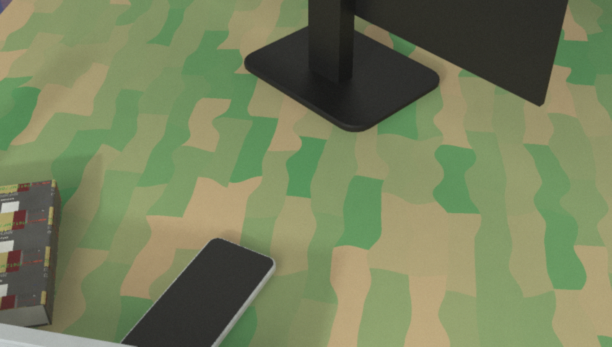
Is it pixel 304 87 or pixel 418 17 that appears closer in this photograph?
pixel 418 17

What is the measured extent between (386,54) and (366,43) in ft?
0.13

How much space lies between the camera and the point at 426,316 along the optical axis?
70.0 centimetres

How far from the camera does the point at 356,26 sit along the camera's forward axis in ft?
3.61

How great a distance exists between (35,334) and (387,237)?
34.9 cm

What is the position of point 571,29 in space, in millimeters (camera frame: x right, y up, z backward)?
(377, 204, -1089)

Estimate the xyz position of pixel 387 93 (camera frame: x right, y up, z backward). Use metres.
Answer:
(0.102, 0.099, -0.953)

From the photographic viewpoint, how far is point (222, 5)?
1.15 meters

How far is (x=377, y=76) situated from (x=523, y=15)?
0.27 m

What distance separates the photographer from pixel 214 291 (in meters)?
0.71

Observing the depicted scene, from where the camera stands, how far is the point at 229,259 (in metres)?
0.74

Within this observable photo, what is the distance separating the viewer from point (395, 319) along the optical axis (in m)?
0.70

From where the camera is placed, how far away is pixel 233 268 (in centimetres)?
73.5

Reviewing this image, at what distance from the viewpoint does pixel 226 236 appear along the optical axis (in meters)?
0.78

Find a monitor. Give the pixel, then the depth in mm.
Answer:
[394, 78], 979 mm

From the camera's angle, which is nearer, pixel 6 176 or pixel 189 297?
pixel 189 297

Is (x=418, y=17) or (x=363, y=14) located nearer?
(x=418, y=17)

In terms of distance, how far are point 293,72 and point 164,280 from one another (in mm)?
366
